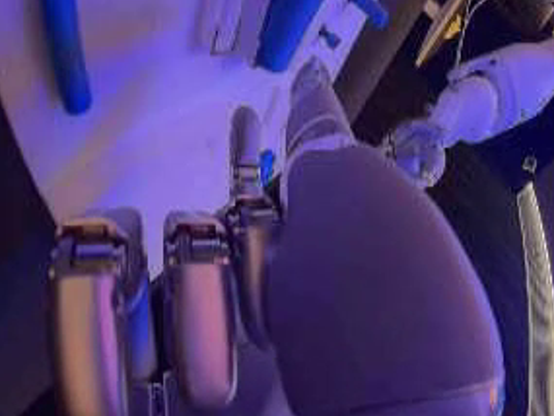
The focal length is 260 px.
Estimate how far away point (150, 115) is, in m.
0.151
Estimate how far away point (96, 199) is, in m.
0.147
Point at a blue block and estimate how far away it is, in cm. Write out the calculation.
Position in the image: (288, 12)
Edge pixels: (266, 9), (308, 25)
Size in the image = sqrt((308 - 266)^2 + (25 - 9)^2) = 45 px
True size: about 2.8 cm
Depth = focal length * true size / size in the image = 260 * 2.8 / 45 = 16.2 cm
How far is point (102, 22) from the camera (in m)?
0.088
